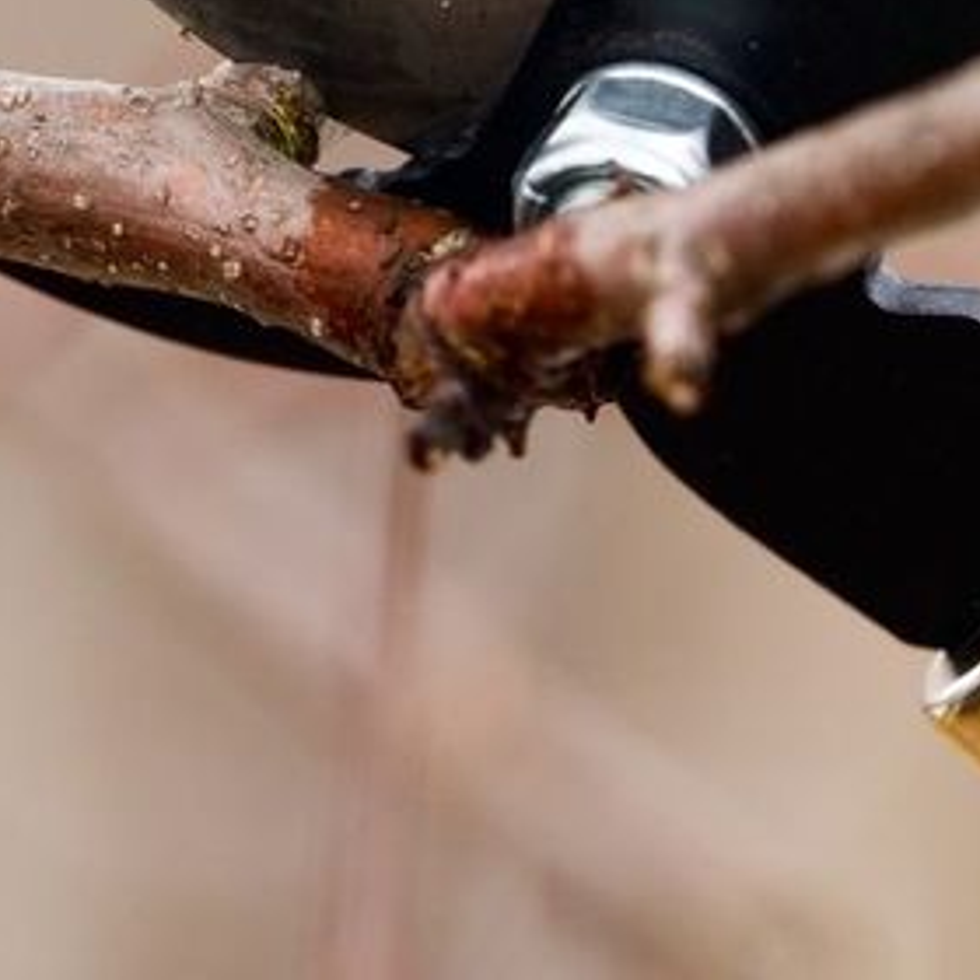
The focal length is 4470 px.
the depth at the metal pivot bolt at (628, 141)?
33.9 centimeters
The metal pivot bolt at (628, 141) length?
1.8 centimeters
